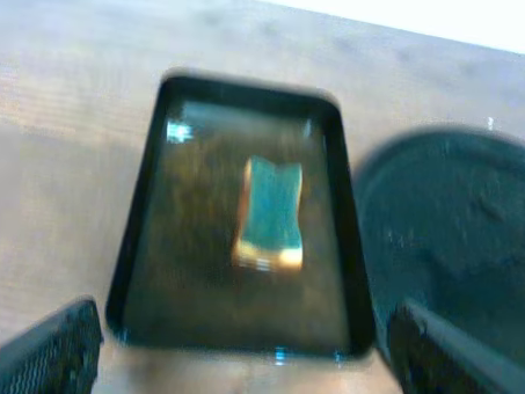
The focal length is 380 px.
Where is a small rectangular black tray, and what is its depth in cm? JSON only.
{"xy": [189, 301], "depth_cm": 28.8}
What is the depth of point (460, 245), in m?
0.364
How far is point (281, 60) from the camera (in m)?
0.490
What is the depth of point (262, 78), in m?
0.463
